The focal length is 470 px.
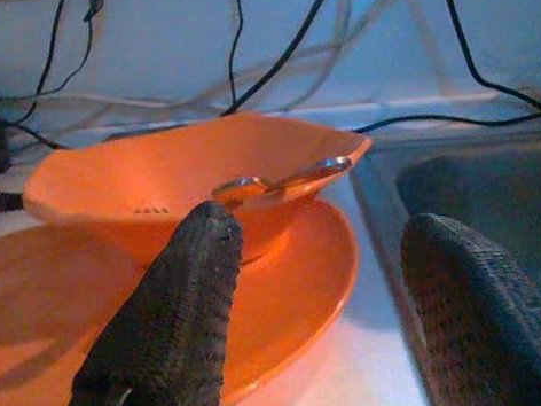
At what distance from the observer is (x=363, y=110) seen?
0.554 m

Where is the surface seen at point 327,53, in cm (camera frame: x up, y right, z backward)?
(17.4, 6.7, -53.3)

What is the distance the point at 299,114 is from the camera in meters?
0.559

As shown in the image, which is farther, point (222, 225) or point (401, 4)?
point (401, 4)

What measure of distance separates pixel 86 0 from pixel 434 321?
0.556 metres

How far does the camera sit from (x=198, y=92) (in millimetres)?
552

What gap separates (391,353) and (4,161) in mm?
533

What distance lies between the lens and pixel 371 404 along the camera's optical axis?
17.0cm

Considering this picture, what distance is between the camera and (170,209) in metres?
0.331

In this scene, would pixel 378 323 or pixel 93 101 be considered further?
pixel 93 101

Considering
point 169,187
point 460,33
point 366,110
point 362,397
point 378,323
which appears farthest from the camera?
point 366,110

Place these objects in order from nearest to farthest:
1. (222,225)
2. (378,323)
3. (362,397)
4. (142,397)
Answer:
(142,397) → (222,225) → (362,397) → (378,323)

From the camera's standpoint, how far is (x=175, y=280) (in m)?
0.073

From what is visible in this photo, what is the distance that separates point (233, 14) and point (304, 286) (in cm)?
38.0

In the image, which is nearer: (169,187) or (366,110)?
(169,187)

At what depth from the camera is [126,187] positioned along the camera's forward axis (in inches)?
12.69

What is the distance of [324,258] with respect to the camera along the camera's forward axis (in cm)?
25.6

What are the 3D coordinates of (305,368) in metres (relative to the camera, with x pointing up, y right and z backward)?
(-0.068, 0.015, -0.192)

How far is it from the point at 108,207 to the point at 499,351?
10.54 inches

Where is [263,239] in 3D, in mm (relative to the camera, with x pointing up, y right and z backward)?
(-20, -4, -254)

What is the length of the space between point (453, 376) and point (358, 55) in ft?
1.656

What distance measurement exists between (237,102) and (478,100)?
0.284m

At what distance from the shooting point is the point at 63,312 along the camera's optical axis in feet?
0.787
